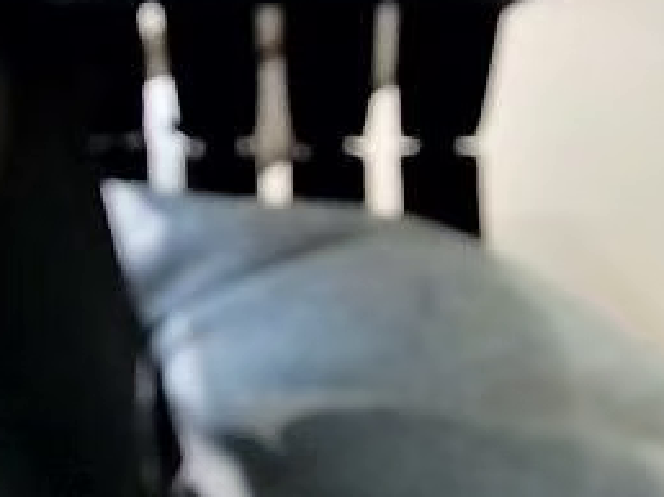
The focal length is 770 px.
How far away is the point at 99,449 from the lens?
0.235 ft

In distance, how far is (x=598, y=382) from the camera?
0.15 m

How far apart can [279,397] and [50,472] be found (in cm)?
3.9

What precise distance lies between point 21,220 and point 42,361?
0.01m

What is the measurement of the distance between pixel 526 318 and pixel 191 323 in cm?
5.4

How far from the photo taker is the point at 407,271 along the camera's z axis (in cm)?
11.0

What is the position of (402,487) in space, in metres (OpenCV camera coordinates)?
(0.009, 0.029, 0.099)

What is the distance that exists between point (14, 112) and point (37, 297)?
14 millimetres

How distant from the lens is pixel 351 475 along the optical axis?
0.327ft

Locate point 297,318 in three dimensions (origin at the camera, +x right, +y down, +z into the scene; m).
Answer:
(-0.005, 0.009, 0.105)

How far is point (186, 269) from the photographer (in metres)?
0.11

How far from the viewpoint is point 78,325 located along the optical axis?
0.07 m

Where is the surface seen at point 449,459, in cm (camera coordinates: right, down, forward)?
(1.4, 2.6, 10.1)

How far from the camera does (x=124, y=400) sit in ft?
0.25

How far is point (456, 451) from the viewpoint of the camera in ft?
0.33

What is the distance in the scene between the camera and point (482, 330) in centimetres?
11.1
